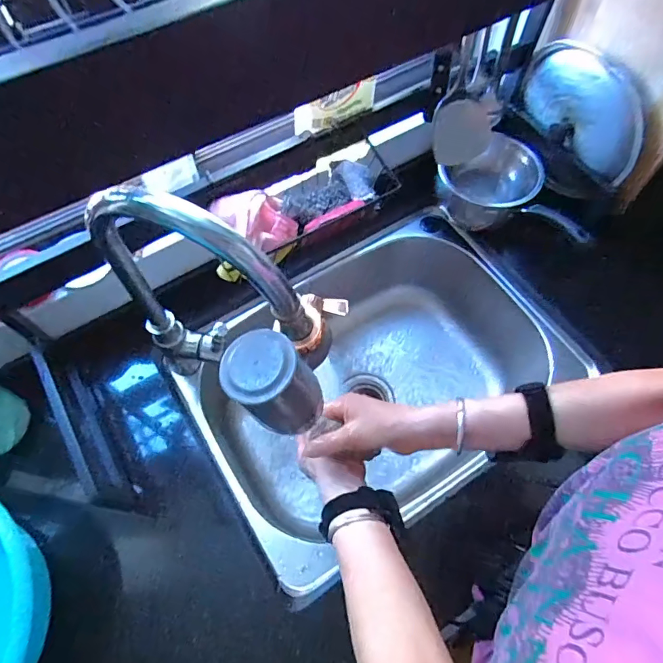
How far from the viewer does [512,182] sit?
29.50 inches

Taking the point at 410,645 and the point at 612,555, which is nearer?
the point at 612,555

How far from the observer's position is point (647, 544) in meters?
0.243

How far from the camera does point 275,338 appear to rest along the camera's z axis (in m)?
0.343

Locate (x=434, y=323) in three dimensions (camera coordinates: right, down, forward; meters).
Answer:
(0.208, -0.016, 0.923)

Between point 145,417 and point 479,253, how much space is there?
0.600m

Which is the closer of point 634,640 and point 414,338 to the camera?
point 634,640

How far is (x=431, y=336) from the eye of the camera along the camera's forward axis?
91.5cm

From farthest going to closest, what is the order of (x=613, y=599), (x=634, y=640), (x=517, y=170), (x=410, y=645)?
(x=517, y=170), (x=410, y=645), (x=613, y=599), (x=634, y=640)

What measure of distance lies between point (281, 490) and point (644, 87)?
0.776 m

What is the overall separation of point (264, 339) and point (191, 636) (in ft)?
1.412

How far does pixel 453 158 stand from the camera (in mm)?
773

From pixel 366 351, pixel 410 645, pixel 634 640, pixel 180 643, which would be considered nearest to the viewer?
pixel 634 640

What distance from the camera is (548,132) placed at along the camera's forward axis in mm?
720

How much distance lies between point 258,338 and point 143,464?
0.407 meters

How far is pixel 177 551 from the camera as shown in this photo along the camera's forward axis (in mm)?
598

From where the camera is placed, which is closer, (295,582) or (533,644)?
(533,644)

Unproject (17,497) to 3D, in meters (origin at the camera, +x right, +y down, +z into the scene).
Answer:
(-0.461, 0.244, 0.650)

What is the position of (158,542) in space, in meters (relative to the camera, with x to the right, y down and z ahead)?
(-0.239, 0.290, 0.613)

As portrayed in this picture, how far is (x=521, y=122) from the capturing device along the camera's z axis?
2.401ft

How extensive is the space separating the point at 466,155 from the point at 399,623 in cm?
69.4

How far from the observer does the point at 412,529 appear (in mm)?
584

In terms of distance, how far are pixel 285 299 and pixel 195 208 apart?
0.323ft
